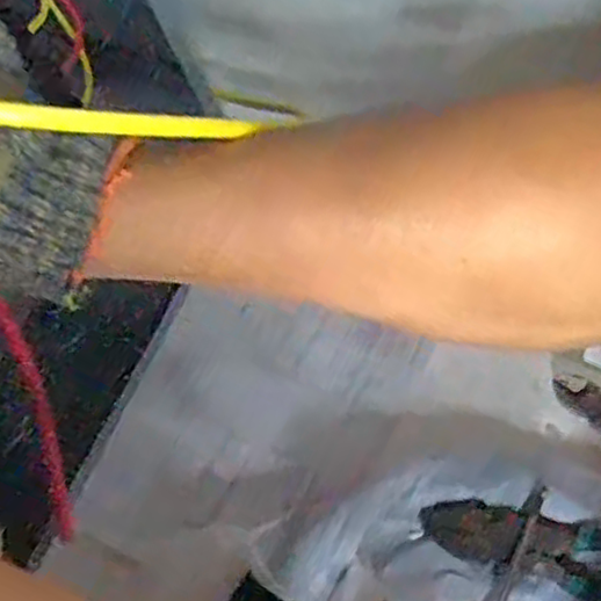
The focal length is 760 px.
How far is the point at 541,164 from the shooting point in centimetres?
22.2

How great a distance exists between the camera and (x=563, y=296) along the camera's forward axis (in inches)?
9.57

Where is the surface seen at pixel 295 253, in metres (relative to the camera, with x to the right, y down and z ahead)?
(-0.001, -0.014, 0.244)

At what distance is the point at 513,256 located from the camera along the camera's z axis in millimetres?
237

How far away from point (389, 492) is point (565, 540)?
12.2 centimetres

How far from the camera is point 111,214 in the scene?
0.233m

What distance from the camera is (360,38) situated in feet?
1.428

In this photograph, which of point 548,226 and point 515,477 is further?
point 515,477

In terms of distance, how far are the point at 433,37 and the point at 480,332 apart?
21.4 cm

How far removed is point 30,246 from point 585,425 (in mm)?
414

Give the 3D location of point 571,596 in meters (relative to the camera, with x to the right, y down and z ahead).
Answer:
(0.174, 0.191, 0.456)

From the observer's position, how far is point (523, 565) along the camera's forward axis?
1.549ft

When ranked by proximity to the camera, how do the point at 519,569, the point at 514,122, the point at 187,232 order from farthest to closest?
the point at 519,569 > the point at 187,232 > the point at 514,122

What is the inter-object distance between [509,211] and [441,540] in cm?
32.3

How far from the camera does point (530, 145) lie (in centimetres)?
21.9

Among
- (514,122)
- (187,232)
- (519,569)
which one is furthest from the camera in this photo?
(519,569)

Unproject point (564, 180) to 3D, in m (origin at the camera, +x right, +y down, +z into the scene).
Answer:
(0.079, -0.036, 0.223)

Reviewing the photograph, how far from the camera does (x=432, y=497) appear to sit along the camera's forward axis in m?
0.499

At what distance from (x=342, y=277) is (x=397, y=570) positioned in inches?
12.17

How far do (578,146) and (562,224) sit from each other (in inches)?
0.96

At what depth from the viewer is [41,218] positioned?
22.8 cm

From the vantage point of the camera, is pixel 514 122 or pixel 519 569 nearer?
pixel 514 122

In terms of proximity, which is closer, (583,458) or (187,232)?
(187,232)
